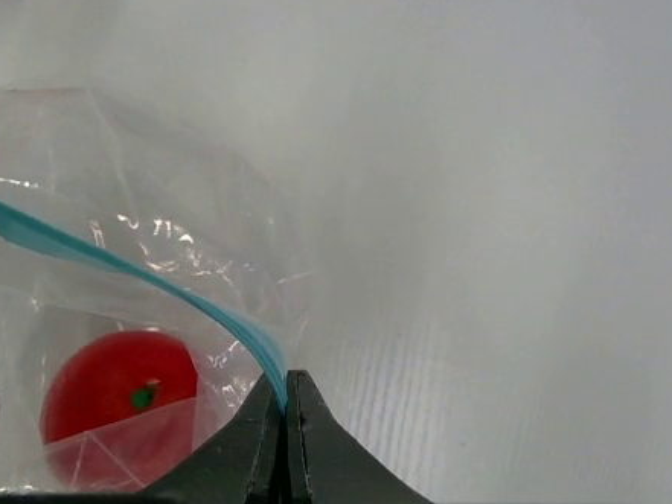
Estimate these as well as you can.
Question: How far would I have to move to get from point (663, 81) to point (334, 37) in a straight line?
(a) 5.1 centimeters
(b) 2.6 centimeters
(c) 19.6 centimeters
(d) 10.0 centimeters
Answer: c

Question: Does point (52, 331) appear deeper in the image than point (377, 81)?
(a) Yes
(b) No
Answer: b

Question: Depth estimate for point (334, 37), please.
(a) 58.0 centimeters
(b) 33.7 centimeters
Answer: b

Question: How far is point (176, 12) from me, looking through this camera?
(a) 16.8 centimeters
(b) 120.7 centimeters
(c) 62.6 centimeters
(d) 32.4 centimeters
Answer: d

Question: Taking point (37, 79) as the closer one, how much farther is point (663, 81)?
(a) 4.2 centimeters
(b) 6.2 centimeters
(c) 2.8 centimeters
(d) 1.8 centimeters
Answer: b

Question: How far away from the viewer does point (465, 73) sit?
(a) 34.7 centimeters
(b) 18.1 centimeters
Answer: a

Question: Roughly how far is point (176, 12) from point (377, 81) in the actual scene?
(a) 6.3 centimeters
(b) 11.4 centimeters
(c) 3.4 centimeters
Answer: b

